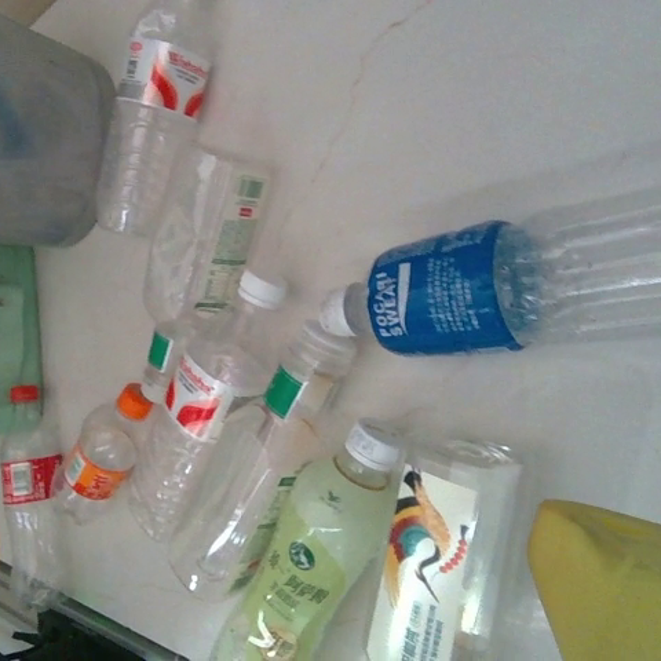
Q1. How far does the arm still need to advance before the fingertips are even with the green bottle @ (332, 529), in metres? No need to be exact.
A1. 0.15

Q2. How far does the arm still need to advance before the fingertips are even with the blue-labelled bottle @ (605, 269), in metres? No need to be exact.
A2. 0.18

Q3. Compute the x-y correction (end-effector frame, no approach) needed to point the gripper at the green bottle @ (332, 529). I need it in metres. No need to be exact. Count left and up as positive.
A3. (-0.04, -0.16)

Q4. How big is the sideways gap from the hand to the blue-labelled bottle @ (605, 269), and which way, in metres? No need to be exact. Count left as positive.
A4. -0.17

